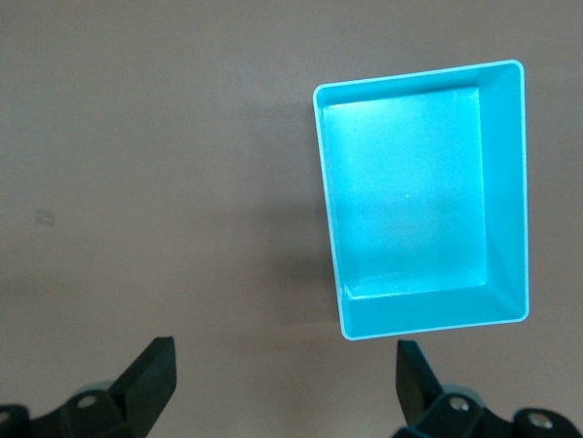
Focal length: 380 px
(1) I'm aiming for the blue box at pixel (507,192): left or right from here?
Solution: Right for the blue box at pixel (507,192).
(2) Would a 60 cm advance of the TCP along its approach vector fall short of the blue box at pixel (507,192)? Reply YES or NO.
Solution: NO
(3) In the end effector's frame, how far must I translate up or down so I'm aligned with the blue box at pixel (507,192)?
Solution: The gripper should go 4.7 cm up.
